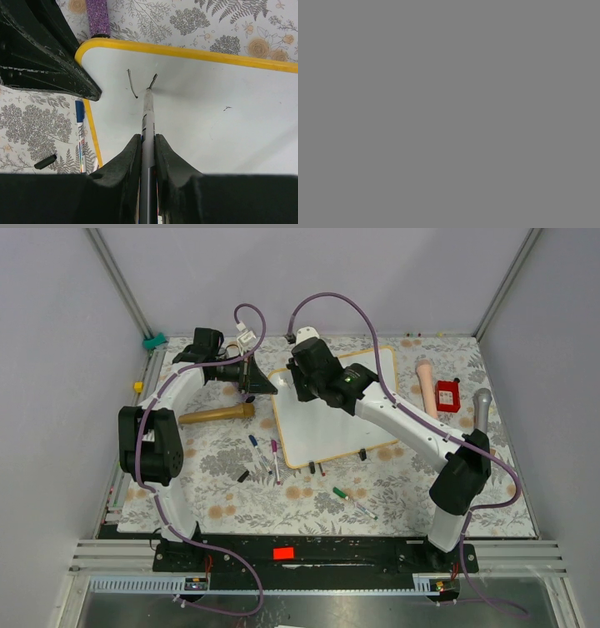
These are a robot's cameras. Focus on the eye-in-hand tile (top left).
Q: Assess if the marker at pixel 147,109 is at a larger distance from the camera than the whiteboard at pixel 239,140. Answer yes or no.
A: No
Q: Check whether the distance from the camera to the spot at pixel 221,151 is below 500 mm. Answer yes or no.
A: Yes
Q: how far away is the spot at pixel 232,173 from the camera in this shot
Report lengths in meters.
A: Close to 0.261 m.
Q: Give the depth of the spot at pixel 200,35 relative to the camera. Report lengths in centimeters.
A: The spot at pixel 200,35 sits about 38.2 cm away.
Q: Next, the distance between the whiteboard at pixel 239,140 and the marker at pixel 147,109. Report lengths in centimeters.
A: approx 11.6 cm
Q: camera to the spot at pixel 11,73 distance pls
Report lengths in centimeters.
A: Somewhere near 16.6 cm.
